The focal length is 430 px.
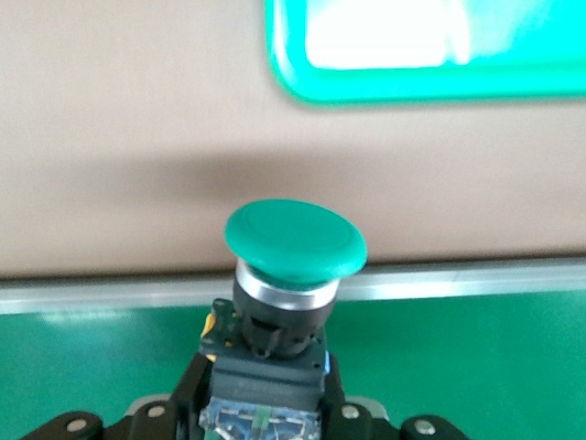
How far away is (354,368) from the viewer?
8.37 inches

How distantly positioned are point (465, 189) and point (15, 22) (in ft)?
0.914

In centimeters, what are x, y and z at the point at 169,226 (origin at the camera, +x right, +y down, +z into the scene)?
(-7.8, 0.4, 26.9)

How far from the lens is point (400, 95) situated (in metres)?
0.226

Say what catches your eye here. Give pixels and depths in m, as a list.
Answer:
- green-capped button (294,243): 0.119 m

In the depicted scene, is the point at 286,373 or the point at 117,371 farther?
the point at 117,371

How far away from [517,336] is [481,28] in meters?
0.166

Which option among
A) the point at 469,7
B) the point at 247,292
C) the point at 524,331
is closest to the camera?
the point at 247,292

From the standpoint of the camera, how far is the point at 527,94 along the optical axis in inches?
8.78

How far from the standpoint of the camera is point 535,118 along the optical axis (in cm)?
24.7

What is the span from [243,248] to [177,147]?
0.160 metres

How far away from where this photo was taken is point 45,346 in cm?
21.6

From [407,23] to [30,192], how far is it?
24.7 cm

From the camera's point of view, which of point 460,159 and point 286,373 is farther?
point 460,159

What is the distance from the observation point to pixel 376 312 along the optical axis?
207 millimetres

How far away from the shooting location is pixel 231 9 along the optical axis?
23.6 centimetres

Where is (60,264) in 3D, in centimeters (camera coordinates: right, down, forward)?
(-15.3, 2.9, 27.8)

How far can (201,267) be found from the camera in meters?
0.276
